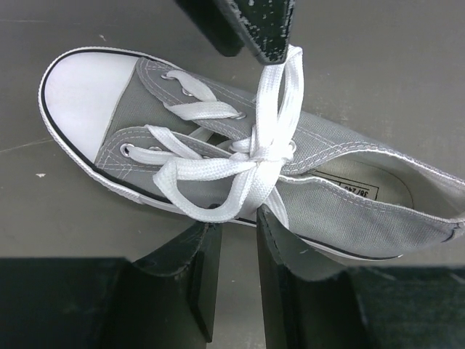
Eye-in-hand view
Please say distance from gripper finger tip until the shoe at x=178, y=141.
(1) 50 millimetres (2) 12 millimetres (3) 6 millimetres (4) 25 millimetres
(1) 50 millimetres
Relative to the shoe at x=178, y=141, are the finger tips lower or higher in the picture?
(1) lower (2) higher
(1) lower
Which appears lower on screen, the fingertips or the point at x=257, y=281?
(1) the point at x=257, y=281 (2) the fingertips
(1) the point at x=257, y=281
